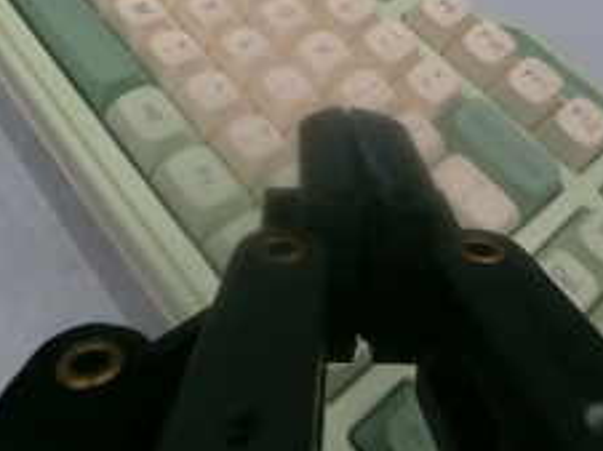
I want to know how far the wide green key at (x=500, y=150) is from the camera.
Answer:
Close to 16.4 centimeters.
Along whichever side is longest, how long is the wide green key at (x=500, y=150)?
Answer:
Approximately 3.5 centimeters.
